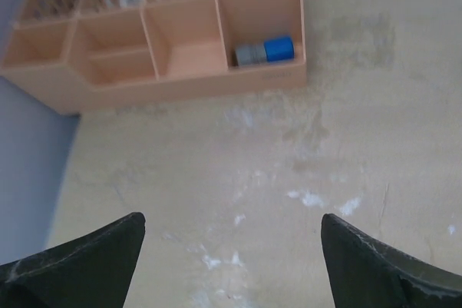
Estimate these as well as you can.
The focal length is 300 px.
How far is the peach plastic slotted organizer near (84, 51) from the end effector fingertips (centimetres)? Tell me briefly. About 29.6 centimeters straight-line.
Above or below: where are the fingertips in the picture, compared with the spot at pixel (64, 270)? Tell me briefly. In the picture, the fingertips are above the spot at pixel (64, 270).
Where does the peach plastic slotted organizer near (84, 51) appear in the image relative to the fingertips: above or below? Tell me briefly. In the image, the peach plastic slotted organizer near (84, 51) is above the fingertips.
